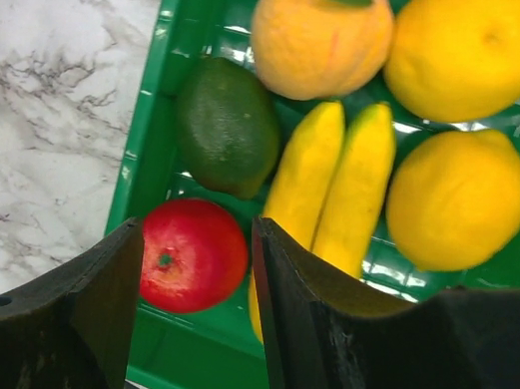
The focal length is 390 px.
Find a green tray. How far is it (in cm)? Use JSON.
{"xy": [202, 358], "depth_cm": 28.3}
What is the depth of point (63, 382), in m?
0.070
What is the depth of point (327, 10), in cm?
18.8
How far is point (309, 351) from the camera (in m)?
0.063
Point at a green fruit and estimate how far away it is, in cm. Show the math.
Position in the image: (228, 126)
Opposite edges: (199, 183), (254, 74)
Size in pixels = sqrt((254 - 199)^2 + (183 - 74)^2) = 122 px
Real size ≈ 7.4 cm
Depth = focal length * real size / size in pixels = 390 * 7.4 / 122 = 23.7 cm
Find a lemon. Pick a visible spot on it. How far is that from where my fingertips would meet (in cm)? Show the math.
Where the fingertips would meet: at (199, 227), depth ≈ 14.9 cm
Lemon: at (458, 198), depth ≈ 20.1 cm
Ahead = object depth - fingertip depth = 20.1 - 14.9 = 5.2 cm
Right of the fingertips ≈ 13.2 cm
Down from the fingertips ≈ -0.8 cm
Total distance = sqrt(ahead^2 + right^2 + down^2) = sqrt(5.2^2 + 13.2^2 + (-0.8)^2) = 14.2 cm
